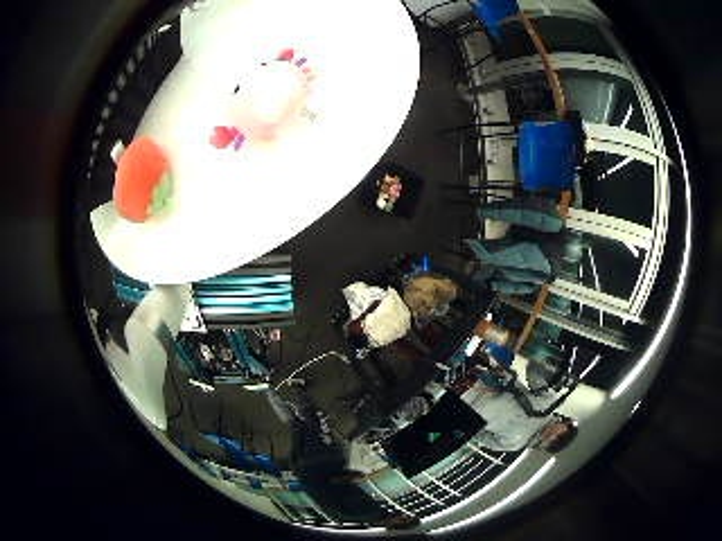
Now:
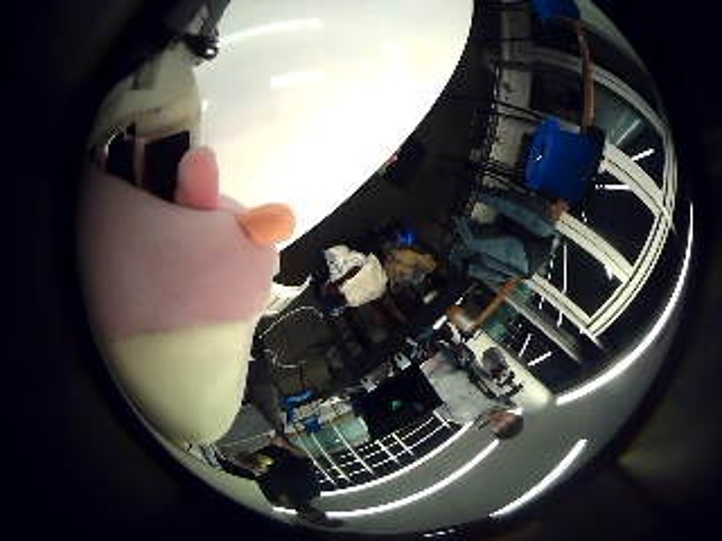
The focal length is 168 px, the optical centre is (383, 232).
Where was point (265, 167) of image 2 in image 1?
[289, 166]
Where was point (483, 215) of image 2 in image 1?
[495, 233]
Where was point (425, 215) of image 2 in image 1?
[438, 246]
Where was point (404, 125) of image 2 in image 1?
[383, 137]
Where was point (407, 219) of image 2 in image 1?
[421, 253]
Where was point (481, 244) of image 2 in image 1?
[497, 256]
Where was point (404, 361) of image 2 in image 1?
[437, 389]
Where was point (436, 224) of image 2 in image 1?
[452, 253]
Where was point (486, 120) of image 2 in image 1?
[474, 145]
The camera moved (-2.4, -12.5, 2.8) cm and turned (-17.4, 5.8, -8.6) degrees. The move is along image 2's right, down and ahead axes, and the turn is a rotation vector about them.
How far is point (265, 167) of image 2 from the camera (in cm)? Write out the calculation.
In image 1: (289, 166)
Lens distortion: too large to triangulate
Estimated depth ≈ 15.1 cm
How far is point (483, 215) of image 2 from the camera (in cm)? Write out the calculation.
In image 1: (495, 233)
Lens distortion: too large to triangulate
Estimated depth ≈ 194.0 cm
